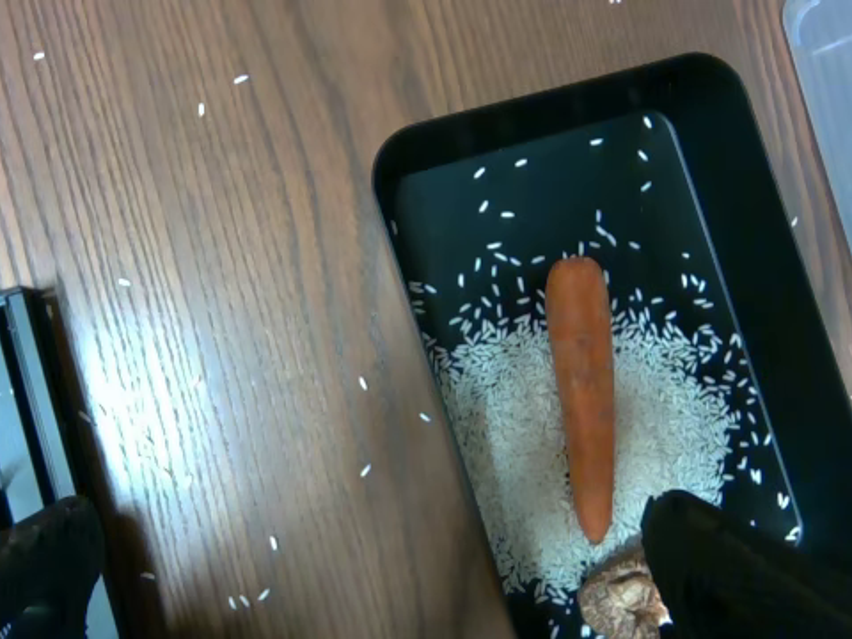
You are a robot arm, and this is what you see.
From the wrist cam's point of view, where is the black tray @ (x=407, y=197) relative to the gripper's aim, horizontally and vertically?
Right: 1.6 centimetres; up: 0.2 centimetres

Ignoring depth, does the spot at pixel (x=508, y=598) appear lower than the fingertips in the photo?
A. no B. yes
B. yes

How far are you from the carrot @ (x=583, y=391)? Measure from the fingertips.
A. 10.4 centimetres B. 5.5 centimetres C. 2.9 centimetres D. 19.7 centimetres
D. 19.7 centimetres

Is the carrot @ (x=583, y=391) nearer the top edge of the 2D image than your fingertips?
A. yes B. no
A. yes

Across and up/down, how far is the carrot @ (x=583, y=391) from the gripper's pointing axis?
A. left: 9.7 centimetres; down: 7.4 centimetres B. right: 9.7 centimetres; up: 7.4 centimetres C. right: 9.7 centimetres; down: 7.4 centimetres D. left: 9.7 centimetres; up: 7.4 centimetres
C. right: 9.7 centimetres; down: 7.4 centimetres

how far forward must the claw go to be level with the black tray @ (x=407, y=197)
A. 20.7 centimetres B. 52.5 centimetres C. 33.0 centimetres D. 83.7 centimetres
A. 20.7 centimetres

